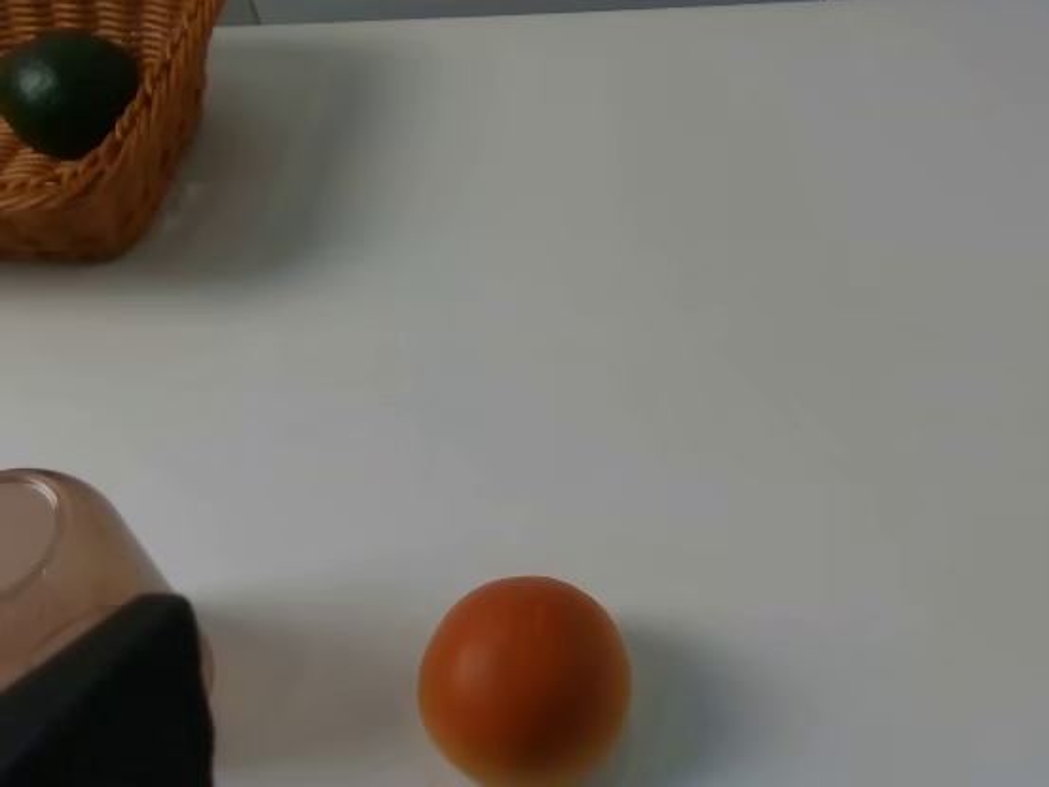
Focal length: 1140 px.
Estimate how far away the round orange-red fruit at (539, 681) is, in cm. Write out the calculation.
Actual size: about 6.4 cm
Endpoints: (420, 681), (630, 681)
Apparent size = 630 - 420 = 210 px
Depth = focal length * actual size / apparent size = 1140 * 6.4 / 210 = 34.7 cm
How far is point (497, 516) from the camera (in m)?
0.436
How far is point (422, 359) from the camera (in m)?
0.490
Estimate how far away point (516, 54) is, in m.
0.638
